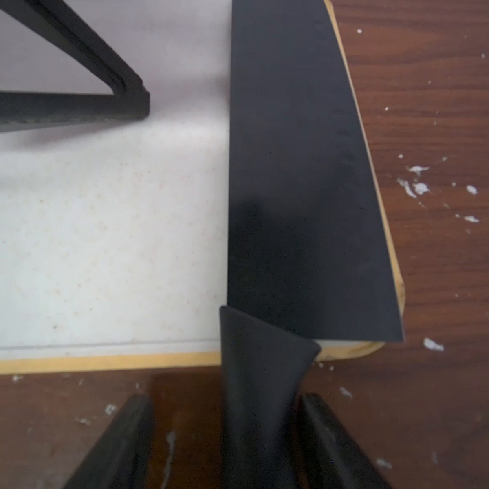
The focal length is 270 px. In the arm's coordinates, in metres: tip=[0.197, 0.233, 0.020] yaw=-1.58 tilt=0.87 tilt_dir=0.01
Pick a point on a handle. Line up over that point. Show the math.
Handle: at (256, 380)
Where the gripper would land: (212, 399)
Offset right in the picture: about 0.016 m
Offset up in the picture: about 0.006 m
Picture right, in the arm's axes = (cos(yaw), sin(yaw)) = (cos(-1.58), sin(-1.58)) = (-0.009, -1.000)
Picture up, in the arm's axes = (-sin(yaw), cos(yaw)) = (1.000, -0.009)
Move = offset right * picture right + offset up * picture up = 0.016 * (-0.009, -1.000) + 0.006 * (1.000, -0.009) = (0.006, -0.016) m
Target = tip + move = (0.197, 0.233) + (0.006, -0.016) = (0.203, 0.217) m
Length of the move = sqrt(0.006^2 + (-0.016)^2) = 0.017 m
Lined up before the move (within 0.02 m)? 0.017 < 0.02, so yes
